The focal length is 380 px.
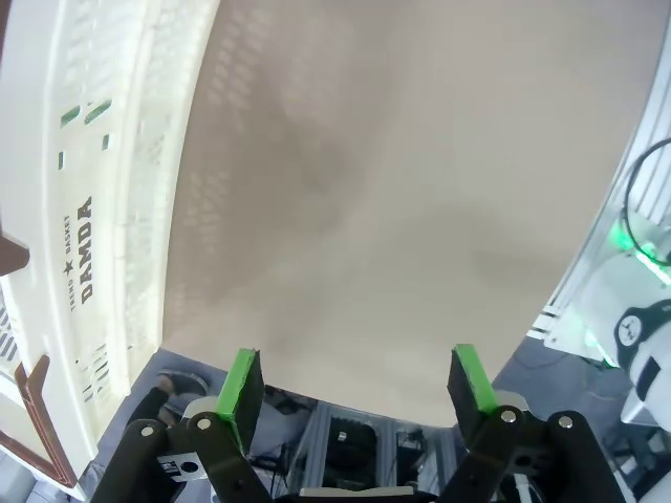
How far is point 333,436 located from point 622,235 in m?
1.279

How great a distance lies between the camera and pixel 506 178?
280 mm

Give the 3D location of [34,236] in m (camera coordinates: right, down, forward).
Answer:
(-0.143, -0.011, 0.141)

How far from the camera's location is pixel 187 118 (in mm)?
278

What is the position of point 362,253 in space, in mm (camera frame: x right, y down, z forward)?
(24, -5, 324)

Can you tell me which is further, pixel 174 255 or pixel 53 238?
pixel 174 255

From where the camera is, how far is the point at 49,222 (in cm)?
15.1

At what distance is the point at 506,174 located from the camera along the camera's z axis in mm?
279

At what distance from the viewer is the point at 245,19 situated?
241mm

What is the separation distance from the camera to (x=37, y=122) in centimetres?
11.7

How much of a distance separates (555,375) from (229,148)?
1.801m

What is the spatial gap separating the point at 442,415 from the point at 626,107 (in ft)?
1.245

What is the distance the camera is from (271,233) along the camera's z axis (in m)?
0.322

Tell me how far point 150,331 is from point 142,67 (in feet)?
0.884

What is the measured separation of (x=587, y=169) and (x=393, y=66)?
18.4cm

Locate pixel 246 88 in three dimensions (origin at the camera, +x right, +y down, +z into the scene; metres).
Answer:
(-0.067, -0.131, 0.267)

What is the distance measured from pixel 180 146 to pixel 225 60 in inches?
3.13

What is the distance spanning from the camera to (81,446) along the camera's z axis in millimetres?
230

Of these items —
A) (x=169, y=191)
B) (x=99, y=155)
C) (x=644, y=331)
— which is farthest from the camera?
(x=644, y=331)

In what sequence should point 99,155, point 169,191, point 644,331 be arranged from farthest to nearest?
1. point 644,331
2. point 169,191
3. point 99,155

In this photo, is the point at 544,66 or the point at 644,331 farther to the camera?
the point at 644,331

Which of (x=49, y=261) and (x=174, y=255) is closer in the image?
(x=49, y=261)

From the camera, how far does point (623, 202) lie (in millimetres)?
392
